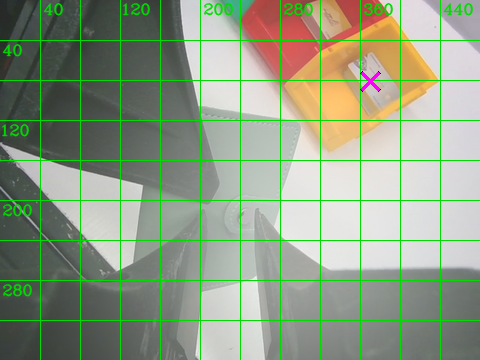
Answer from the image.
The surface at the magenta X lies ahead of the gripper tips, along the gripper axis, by thirty-three centimetres.
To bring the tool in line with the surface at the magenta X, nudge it right.
